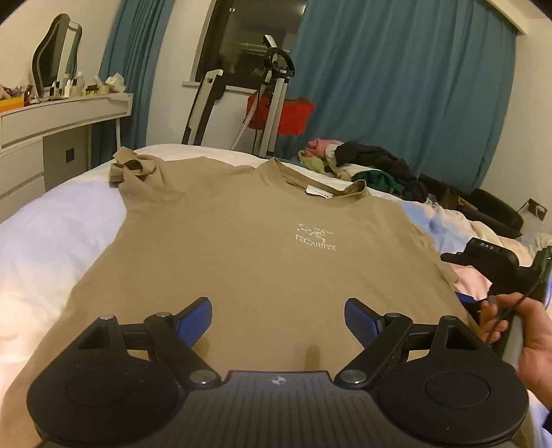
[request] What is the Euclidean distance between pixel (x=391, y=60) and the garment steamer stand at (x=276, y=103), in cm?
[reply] 98.3 centimetres or so.
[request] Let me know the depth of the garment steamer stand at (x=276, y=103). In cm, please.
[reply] Its depth is about 113.6 centimetres.
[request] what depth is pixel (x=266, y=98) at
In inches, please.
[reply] It's about 47.7 inches away.
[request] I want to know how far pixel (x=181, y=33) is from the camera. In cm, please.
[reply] About 144.6 centimetres.
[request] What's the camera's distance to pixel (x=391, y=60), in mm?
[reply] That's 1345 millimetres.
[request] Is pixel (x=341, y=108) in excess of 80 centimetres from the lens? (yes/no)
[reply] Yes
